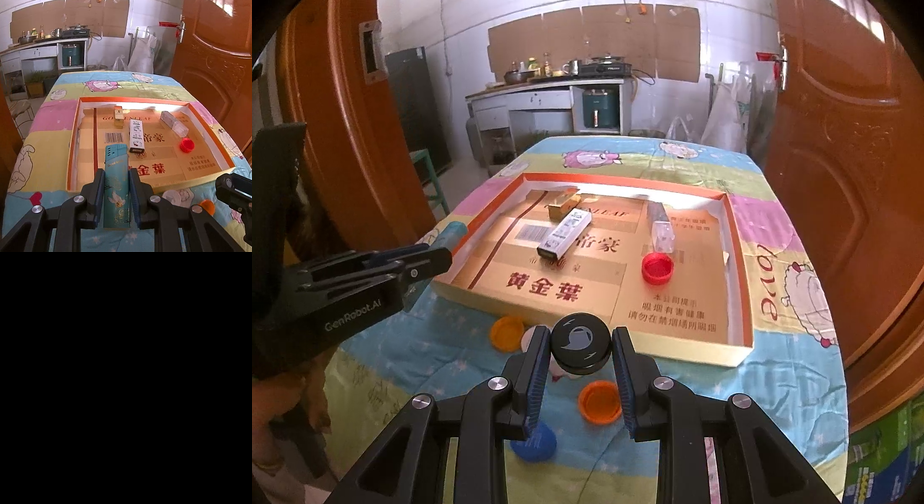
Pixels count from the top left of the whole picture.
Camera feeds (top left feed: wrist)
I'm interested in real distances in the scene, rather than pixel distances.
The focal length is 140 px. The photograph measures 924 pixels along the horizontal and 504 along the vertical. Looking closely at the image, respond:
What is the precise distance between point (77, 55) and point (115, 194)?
1.74 meters

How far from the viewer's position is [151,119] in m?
0.33

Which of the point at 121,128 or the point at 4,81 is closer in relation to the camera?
the point at 121,128

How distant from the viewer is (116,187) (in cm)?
10.9

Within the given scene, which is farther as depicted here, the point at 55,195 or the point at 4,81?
the point at 4,81

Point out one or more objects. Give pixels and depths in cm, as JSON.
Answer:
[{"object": "shallow cardboard tray", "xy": [74, 146], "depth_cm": 21.3}, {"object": "stool", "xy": [21, 112], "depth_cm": 90.1}, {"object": "red cap", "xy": [187, 145], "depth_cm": 26.2}, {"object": "yellow lighter", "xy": [119, 116], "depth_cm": 28.0}, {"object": "teal lighter", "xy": [116, 186], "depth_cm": 10.9}, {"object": "kitchen counter", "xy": [44, 43], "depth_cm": 113.2}]

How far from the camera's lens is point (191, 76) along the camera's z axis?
836 millimetres

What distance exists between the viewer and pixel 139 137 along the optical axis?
0.817 ft

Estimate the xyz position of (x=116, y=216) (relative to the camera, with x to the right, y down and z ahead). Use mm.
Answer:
(-7, 72, 94)

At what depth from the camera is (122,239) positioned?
0.425 ft

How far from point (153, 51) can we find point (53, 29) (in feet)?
4.72

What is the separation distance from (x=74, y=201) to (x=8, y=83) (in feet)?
6.97

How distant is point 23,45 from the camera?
106.9 cm

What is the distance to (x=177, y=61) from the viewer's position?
37.45 inches

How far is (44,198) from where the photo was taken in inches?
5.88

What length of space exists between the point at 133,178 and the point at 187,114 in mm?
324

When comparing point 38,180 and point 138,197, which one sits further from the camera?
point 38,180

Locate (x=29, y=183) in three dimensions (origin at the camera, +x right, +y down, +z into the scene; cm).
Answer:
(-14.6, 8.5, 16.0)
